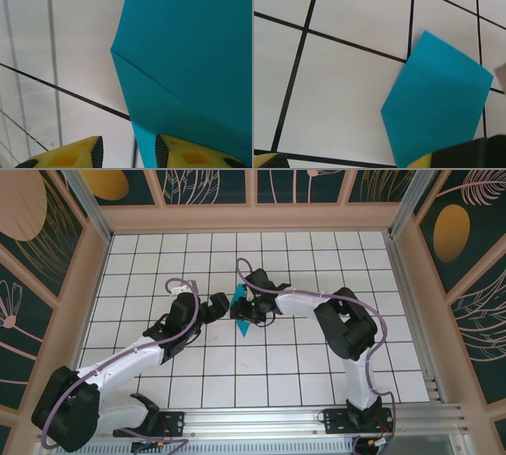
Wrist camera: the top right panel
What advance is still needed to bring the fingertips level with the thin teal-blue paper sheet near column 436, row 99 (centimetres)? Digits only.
16.8
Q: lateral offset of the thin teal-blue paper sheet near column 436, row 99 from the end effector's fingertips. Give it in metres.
right 0.013
